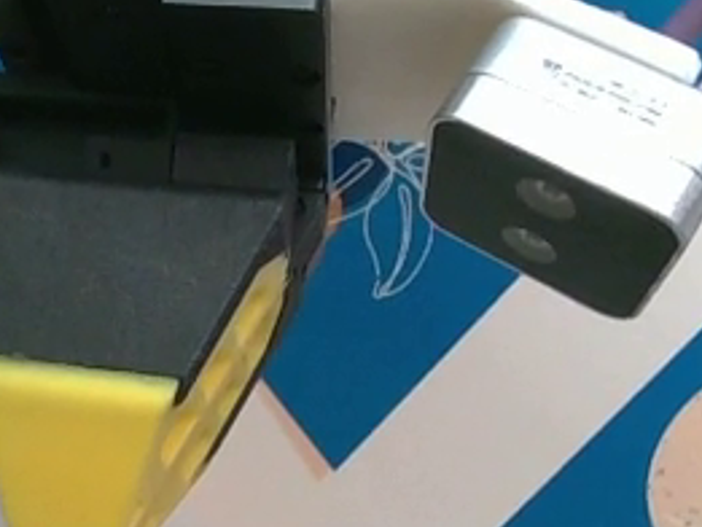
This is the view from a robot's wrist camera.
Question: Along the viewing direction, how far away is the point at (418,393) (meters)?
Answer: 0.85 m

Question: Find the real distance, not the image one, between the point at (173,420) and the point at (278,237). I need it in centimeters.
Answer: 3 cm

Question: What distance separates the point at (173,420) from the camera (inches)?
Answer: 6 in

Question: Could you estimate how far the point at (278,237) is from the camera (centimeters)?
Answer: 17 cm

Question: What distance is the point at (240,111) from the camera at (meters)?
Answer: 0.17 m

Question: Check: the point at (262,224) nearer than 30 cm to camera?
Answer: yes

